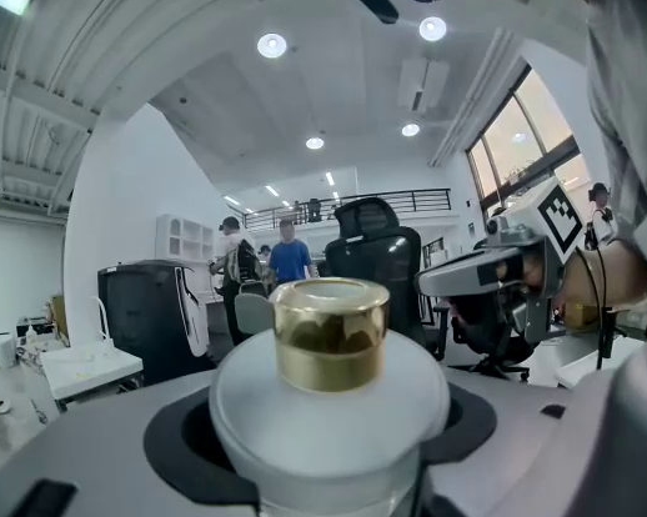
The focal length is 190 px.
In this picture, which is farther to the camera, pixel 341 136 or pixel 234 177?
pixel 234 177

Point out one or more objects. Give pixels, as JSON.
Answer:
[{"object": "gold cap", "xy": [329, 331]}]

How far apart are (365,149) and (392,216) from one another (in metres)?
6.800

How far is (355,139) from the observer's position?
5.949 meters

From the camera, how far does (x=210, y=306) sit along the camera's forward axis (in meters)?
2.705

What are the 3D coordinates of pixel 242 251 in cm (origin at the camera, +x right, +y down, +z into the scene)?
(-79.4, -7.5, 178.4)

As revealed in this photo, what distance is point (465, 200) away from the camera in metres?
5.041

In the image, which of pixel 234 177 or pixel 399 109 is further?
pixel 234 177

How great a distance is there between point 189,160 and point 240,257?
259.2cm

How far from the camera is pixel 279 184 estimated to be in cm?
699.7

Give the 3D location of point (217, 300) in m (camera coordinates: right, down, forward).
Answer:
(-1.652, 0.635, 2.677)

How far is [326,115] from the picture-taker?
5131 mm

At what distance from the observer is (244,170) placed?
6.832 m

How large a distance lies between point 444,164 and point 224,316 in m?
8.102

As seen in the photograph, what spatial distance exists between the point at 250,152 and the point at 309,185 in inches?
100.57

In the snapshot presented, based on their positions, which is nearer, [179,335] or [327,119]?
[179,335]

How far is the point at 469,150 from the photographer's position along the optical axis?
4680mm

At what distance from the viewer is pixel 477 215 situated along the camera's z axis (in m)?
4.591
